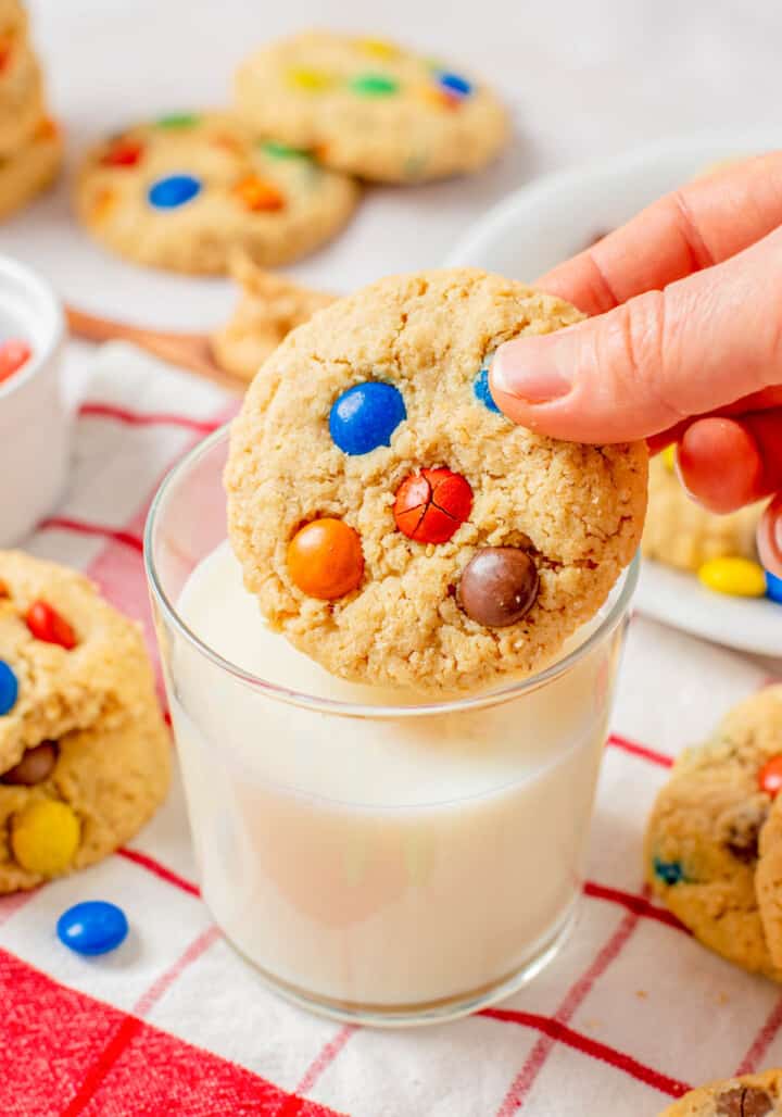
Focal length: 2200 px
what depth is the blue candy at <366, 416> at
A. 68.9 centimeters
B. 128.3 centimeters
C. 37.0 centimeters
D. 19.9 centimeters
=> C
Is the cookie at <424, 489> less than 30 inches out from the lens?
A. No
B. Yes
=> B
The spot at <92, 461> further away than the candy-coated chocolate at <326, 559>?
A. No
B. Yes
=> B
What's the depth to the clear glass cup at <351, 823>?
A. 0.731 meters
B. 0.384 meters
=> B
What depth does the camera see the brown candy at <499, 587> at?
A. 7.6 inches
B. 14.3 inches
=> B
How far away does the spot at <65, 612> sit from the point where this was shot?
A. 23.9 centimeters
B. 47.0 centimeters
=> B
